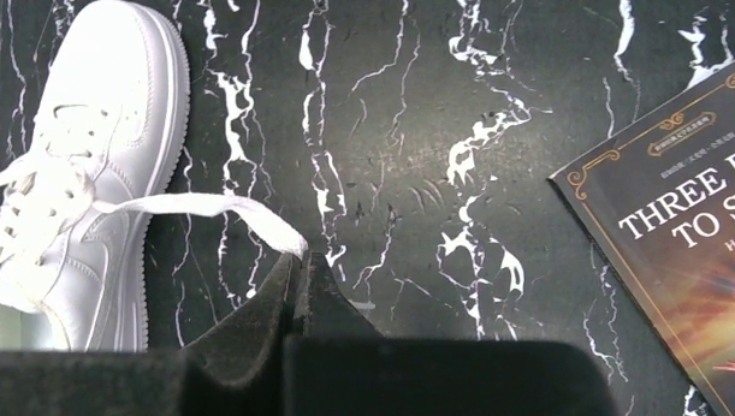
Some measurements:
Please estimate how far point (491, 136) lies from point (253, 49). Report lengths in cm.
16.9 centimeters
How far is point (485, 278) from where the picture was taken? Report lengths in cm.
33.0 centimeters
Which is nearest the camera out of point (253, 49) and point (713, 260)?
point (713, 260)
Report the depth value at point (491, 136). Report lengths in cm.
33.2 centimeters
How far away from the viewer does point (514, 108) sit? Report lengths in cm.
33.1 centimeters
